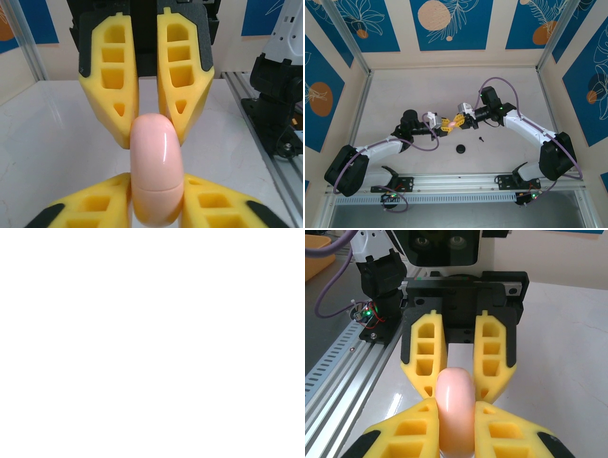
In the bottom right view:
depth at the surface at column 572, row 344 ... 0.41m
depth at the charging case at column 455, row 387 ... 0.09m
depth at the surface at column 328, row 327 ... 0.44m
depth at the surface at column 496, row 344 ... 0.12m
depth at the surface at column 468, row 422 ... 0.08m
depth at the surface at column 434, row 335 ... 0.12m
